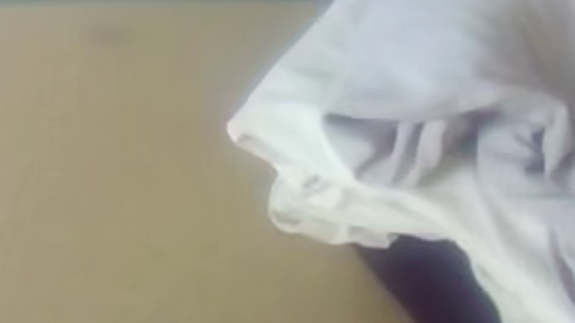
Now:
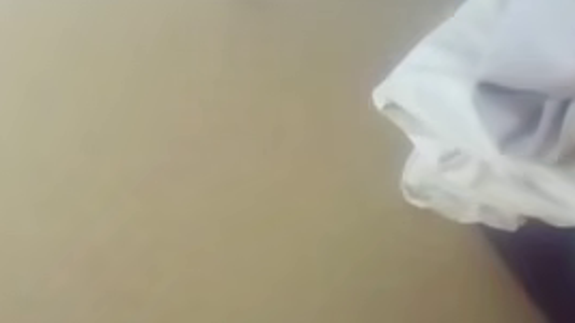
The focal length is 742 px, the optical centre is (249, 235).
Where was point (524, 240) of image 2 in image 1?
[397, 255]
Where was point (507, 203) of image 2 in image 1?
[375, 222]
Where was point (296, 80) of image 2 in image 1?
[158, 111]
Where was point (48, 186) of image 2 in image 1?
out of view
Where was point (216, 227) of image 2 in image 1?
[87, 273]
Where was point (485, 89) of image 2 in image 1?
[334, 120]
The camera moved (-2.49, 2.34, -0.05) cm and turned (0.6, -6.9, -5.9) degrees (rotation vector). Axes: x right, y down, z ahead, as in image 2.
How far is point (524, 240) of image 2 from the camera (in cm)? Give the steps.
In image 1: (397, 255)
Lens distortion: too large to triangulate
Estimated depth ≈ 39.7 cm
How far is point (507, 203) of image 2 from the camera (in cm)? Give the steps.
In image 1: (375, 222)
Lens distortion: too large to triangulate
Estimated depth ≈ 39.0 cm
